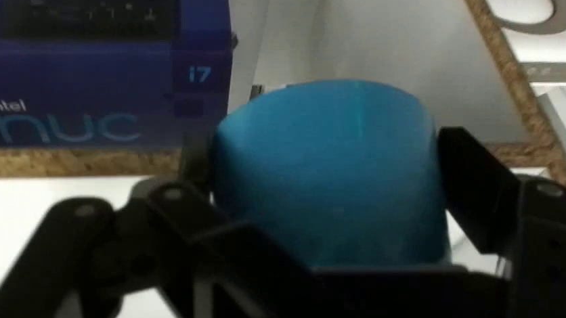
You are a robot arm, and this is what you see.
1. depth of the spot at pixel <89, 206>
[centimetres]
10.9 centimetres
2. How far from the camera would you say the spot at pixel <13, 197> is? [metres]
0.171 metres
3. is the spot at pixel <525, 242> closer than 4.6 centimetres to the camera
no
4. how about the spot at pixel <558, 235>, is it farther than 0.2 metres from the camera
no
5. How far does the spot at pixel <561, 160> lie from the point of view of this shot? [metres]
0.202 metres
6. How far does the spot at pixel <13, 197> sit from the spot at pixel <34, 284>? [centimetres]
10.0 centimetres
